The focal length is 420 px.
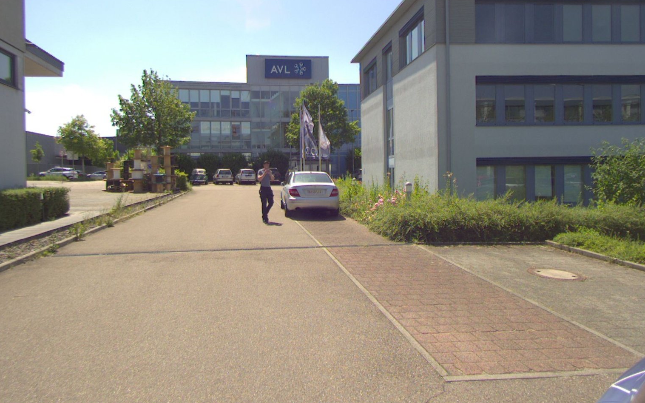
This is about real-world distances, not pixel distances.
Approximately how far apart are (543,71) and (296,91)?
3718cm

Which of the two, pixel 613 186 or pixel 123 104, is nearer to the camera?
pixel 613 186

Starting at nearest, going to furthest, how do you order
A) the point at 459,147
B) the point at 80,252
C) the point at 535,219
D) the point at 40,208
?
the point at 80,252 → the point at 535,219 → the point at 40,208 → the point at 459,147

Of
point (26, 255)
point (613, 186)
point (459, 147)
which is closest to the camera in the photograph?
point (26, 255)

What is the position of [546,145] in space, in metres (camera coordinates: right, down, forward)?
(8.99, -2.21, 17.81)

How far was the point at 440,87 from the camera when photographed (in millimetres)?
17057

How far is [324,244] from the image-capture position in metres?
8.48

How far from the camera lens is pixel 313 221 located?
12051mm

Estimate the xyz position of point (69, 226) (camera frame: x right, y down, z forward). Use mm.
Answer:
(-6071, 597, 9676)

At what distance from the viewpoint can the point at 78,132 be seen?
138ft

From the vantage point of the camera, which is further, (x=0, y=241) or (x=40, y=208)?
(x=40, y=208)

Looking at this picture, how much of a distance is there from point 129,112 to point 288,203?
94.1 ft

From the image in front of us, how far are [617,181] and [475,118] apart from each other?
5.99m

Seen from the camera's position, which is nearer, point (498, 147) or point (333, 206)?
point (333, 206)

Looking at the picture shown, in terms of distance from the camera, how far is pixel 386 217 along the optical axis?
9.44 meters

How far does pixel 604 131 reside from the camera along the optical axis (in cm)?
1809

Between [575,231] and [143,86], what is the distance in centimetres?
3798

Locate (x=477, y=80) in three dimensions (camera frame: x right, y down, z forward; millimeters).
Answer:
(6149, -4656, 17230)

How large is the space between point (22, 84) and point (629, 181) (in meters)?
17.4

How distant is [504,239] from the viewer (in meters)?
9.24

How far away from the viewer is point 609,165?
12.4 meters

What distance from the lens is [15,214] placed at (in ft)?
30.3

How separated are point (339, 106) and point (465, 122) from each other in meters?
26.9
